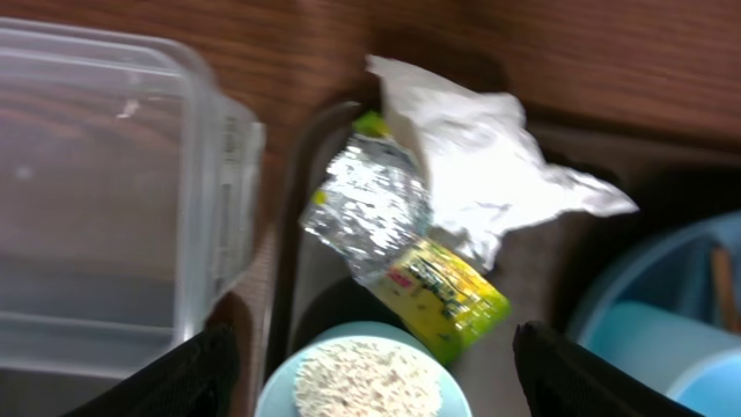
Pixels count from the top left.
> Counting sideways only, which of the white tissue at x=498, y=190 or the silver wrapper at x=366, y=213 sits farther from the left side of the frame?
the white tissue
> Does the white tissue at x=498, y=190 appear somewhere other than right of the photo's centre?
no
